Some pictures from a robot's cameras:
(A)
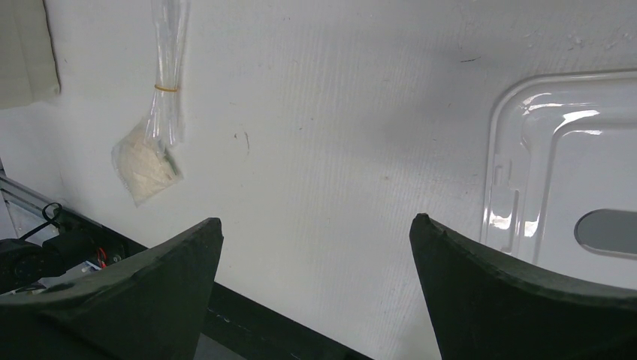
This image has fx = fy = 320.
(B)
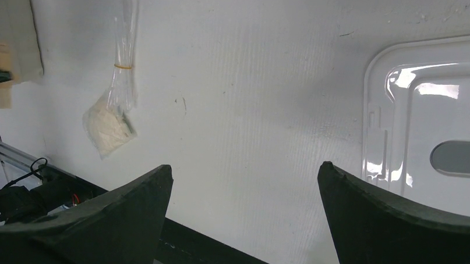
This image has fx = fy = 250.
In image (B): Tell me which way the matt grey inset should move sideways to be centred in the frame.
left

